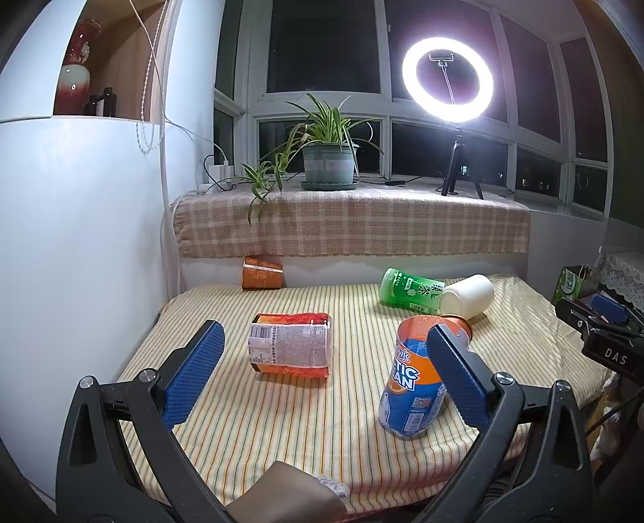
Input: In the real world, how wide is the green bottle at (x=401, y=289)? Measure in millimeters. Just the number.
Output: 61
